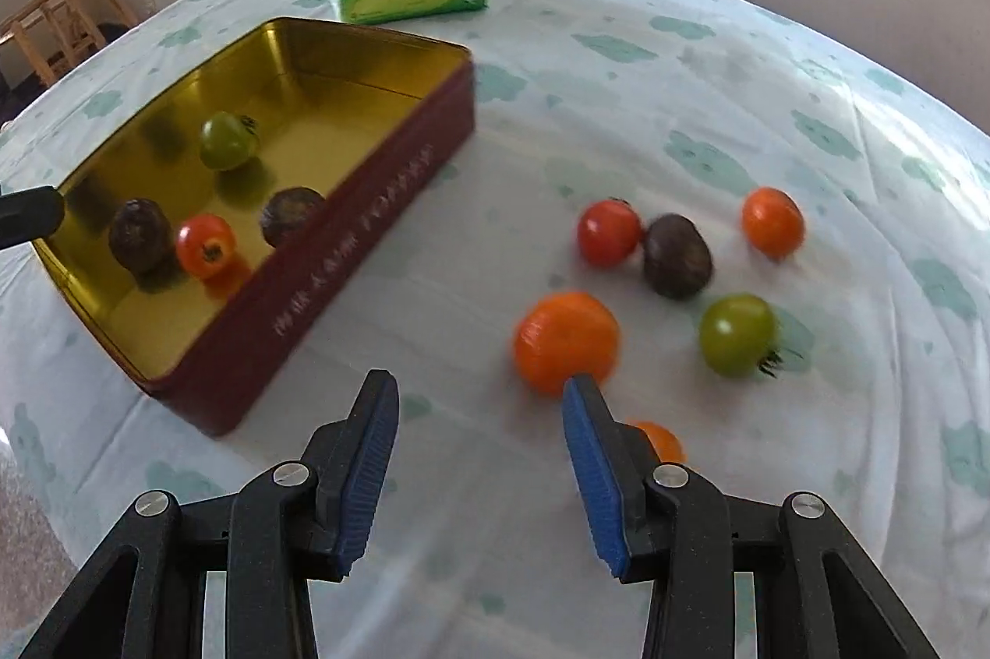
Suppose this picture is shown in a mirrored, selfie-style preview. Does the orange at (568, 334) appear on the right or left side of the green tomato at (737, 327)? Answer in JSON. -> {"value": "right"}
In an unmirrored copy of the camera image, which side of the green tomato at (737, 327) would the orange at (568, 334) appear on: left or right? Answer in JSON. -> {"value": "left"}
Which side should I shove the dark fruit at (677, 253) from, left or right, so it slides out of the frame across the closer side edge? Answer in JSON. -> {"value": "left"}
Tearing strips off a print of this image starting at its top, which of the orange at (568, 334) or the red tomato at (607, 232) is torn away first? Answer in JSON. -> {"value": "the red tomato"}
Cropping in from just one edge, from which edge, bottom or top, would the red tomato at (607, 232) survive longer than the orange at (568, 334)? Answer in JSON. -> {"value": "bottom"}
